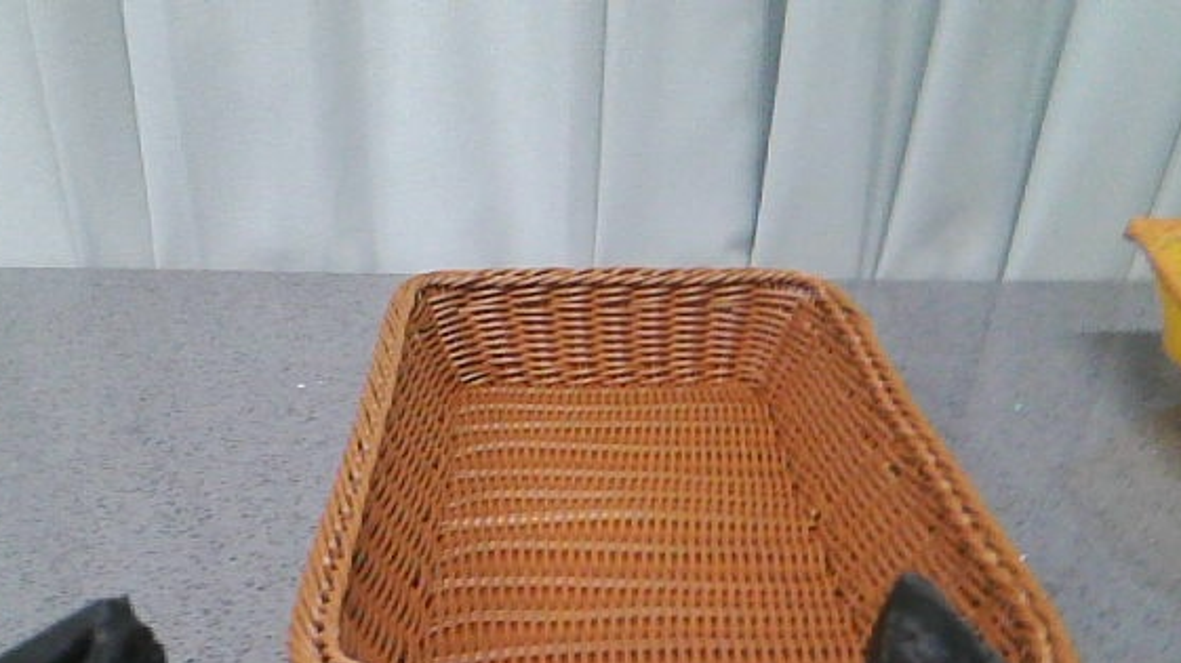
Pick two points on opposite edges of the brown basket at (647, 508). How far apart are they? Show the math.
True size ≈ 24.4 cm
Edge pixels: (318, 531), (992, 517)
Size in pixels = √((992 - 318)² + (531 - 517)²) = 674 px
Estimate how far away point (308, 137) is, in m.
0.701
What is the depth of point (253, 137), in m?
0.697
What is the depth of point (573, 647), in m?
0.395
